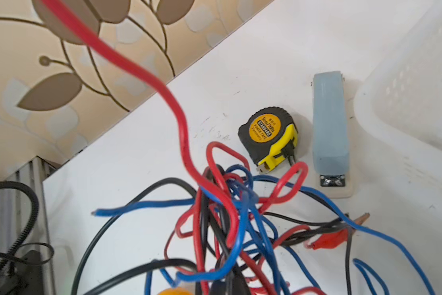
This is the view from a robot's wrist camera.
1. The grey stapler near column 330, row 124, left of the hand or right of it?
right
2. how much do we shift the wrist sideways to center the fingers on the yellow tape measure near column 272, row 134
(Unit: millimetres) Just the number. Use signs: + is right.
+60
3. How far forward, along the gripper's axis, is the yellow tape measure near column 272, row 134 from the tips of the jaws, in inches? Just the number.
9.1
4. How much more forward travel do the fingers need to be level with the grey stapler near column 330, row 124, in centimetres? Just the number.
19.0
